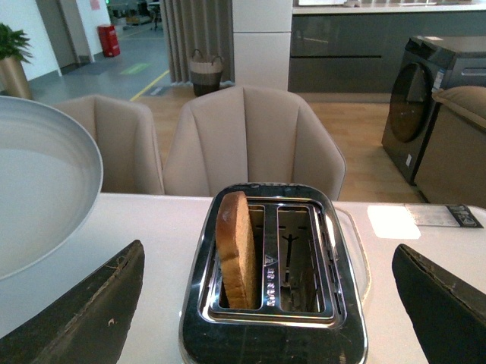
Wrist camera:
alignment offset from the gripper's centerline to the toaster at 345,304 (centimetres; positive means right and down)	[+7.9, +14.5]
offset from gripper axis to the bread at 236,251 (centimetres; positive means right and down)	[-1.4, +11.5]
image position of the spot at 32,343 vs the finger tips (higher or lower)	lower
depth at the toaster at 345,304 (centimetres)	25.4
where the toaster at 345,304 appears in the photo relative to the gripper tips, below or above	below
